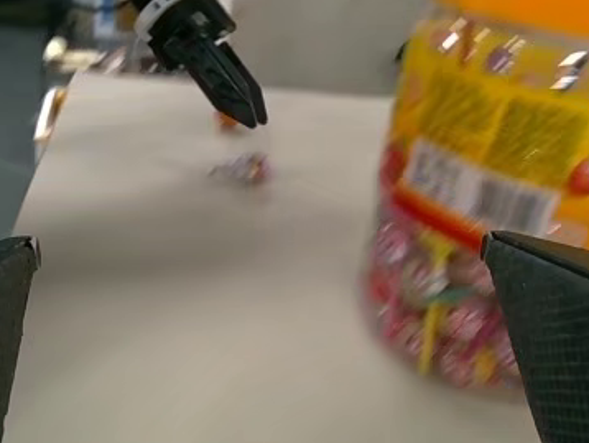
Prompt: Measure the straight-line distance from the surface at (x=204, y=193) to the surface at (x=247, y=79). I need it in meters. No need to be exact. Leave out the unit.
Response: 0.09

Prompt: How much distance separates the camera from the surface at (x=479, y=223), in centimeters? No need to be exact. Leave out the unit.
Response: 29

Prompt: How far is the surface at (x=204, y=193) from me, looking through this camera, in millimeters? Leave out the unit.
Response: 486

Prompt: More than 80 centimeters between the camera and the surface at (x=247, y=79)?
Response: no

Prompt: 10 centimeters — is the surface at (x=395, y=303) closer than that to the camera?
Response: no

